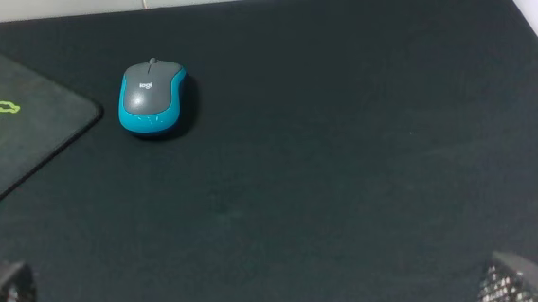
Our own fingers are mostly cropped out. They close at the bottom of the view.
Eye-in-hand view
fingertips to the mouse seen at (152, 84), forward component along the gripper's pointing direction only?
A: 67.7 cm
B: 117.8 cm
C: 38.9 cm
C
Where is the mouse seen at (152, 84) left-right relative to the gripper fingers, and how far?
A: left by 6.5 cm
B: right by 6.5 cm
A
